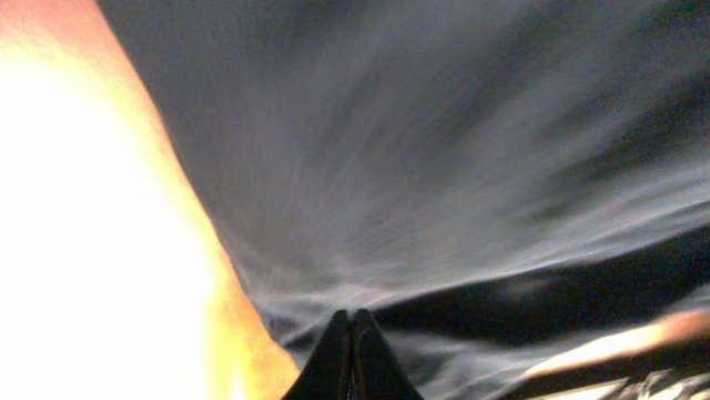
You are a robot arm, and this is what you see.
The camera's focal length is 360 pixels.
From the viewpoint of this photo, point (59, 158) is 0.083 metres away.
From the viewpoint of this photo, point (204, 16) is 0.067 metres away.
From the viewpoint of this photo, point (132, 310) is 0.130 metres away.
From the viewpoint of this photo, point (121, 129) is 0.081 metres away.
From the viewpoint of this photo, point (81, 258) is 0.107 metres away.
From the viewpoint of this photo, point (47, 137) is 0.079 metres away.
